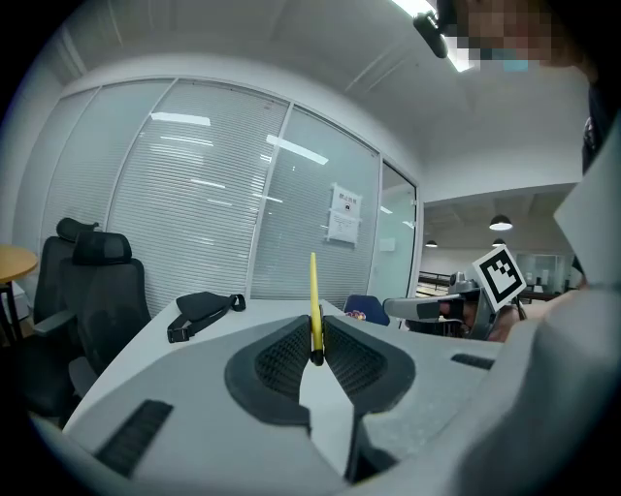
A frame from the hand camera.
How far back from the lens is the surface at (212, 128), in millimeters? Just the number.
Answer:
726
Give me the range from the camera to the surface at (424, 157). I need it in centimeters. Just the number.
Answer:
192
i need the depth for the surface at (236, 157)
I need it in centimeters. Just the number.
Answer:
82
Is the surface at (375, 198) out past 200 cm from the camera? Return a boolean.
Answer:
false
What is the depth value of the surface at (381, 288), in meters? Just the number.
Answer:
1.53
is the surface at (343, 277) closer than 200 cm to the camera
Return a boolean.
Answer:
true
